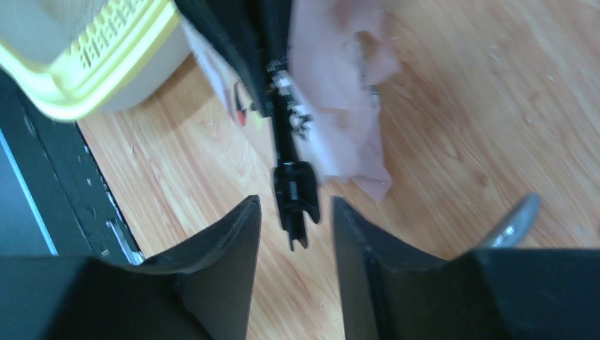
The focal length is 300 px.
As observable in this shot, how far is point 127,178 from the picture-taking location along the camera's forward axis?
38.5 cm

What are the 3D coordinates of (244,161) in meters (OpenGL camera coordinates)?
(-0.059, 0.007, -0.339)

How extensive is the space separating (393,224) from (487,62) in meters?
0.171

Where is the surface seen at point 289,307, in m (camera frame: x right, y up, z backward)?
(-0.008, -0.149, -0.324)

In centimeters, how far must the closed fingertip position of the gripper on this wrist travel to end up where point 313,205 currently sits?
1.6

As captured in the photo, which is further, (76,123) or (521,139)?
(76,123)

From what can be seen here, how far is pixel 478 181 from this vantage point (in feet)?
0.899

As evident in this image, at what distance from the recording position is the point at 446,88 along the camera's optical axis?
28.2 cm

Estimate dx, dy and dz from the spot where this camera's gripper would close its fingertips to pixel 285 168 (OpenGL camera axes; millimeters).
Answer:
(0, 18, -6)

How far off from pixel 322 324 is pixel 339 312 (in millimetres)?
24

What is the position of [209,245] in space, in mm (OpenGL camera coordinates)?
(-25, -22, -87)

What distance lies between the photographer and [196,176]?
35.7 cm

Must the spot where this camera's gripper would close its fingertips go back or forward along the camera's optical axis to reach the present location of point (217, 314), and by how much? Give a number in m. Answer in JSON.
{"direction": "back", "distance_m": 0.080}

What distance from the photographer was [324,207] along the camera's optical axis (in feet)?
1.030

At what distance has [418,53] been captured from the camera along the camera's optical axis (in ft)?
0.948

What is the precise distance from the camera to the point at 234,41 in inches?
5.25

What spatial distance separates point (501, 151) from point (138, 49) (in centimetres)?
33.8

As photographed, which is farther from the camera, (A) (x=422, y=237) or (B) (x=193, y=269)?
(A) (x=422, y=237)

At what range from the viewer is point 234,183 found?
343 mm

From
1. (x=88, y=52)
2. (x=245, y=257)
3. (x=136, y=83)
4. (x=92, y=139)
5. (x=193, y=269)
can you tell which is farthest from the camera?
(x=92, y=139)

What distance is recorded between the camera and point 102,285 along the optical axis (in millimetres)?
35

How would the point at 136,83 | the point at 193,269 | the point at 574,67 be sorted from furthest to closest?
the point at 136,83, the point at 574,67, the point at 193,269

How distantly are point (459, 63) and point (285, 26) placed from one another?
21.3 cm

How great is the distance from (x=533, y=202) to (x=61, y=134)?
54.2 centimetres

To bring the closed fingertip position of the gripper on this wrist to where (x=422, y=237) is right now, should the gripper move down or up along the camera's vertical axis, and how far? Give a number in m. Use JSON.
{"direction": "down", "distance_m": 0.048}

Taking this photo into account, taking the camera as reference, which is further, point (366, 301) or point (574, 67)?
point (574, 67)

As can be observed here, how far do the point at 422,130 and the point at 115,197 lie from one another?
376 mm
